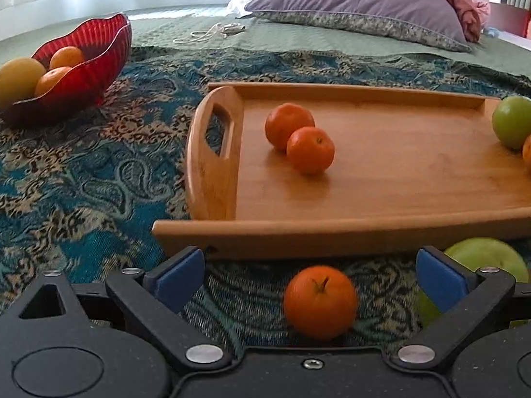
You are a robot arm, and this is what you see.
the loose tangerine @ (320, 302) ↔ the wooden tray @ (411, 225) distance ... 76 mm.
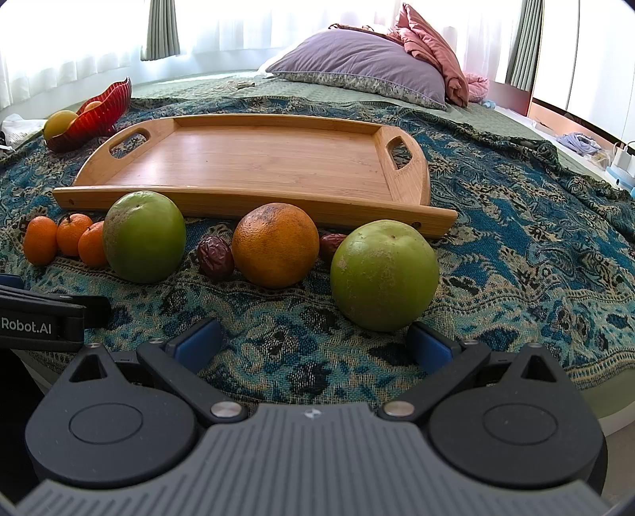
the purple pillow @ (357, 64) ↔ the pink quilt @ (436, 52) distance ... 336 mm.
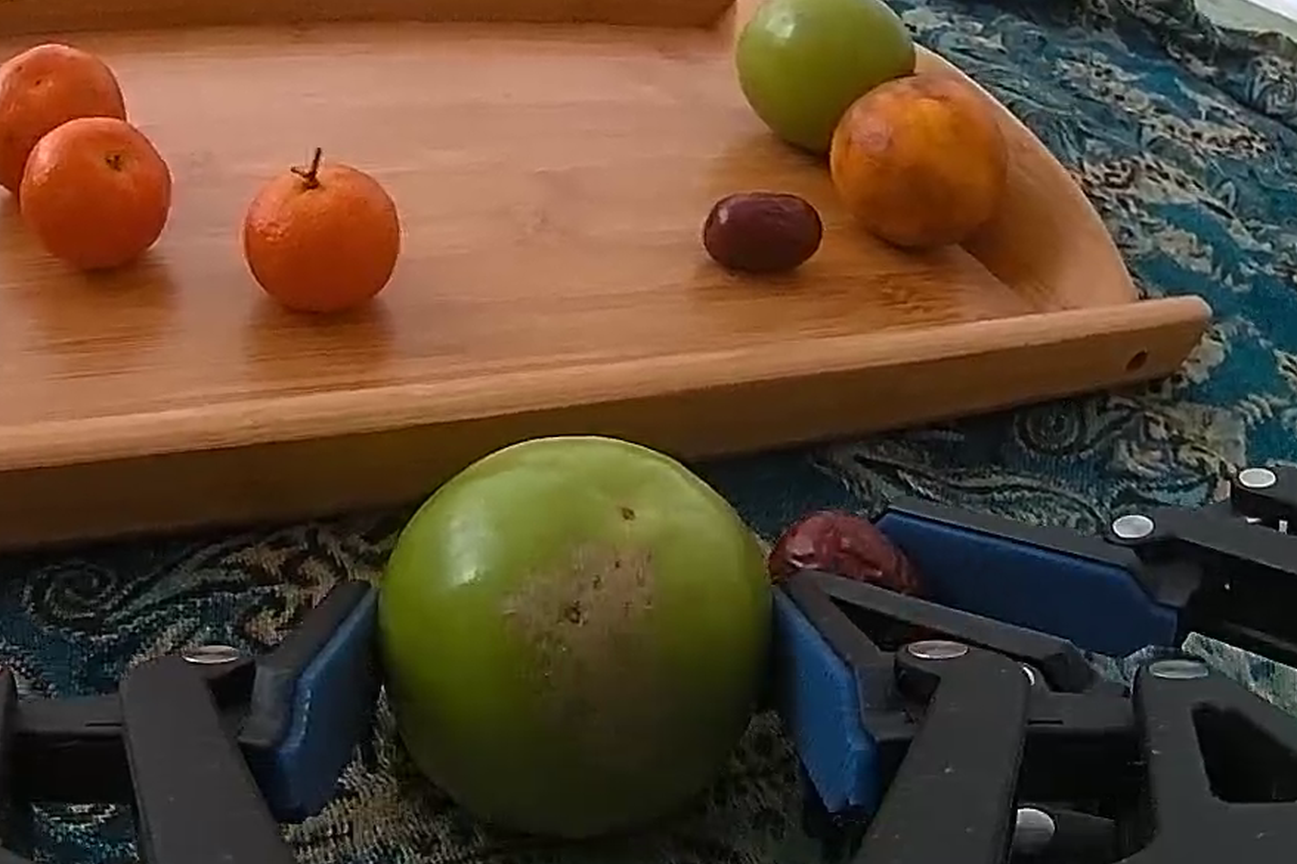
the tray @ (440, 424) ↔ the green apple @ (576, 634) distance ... 74 mm.
